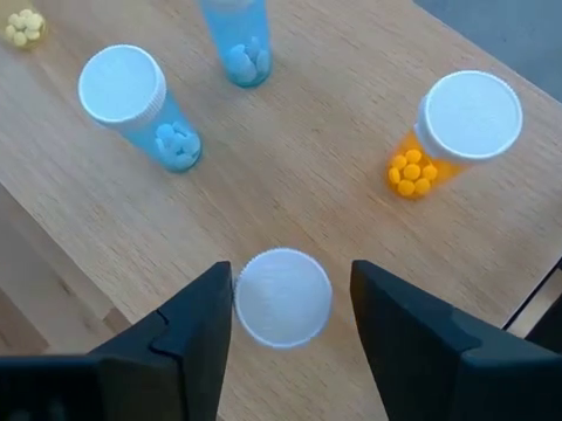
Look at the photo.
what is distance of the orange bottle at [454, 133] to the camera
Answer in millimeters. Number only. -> 103
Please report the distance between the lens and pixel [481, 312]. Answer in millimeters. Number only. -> 156
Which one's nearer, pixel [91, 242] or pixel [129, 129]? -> pixel [129, 129]
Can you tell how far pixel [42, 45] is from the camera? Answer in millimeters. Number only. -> 189
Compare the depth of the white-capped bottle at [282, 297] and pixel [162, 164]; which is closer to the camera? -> white-capped bottle at [282, 297]
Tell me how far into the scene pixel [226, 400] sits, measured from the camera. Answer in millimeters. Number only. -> 154
